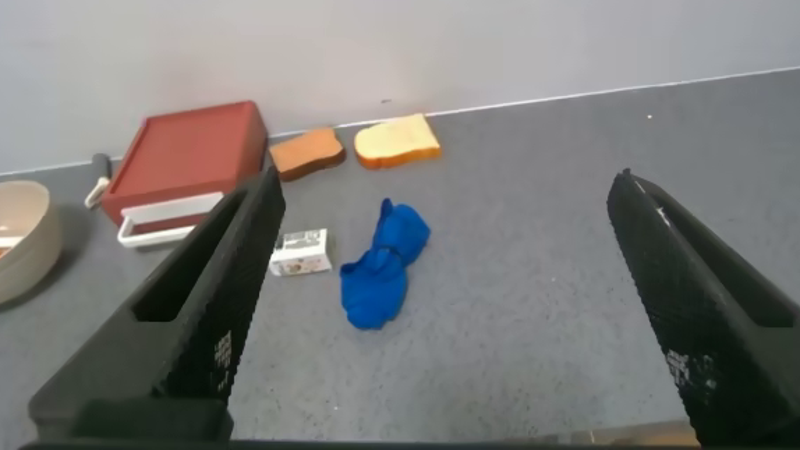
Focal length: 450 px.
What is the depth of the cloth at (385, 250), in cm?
56.9
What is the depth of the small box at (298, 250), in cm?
58.5
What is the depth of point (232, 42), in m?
0.716
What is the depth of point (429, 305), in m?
0.543
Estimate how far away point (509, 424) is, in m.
0.438
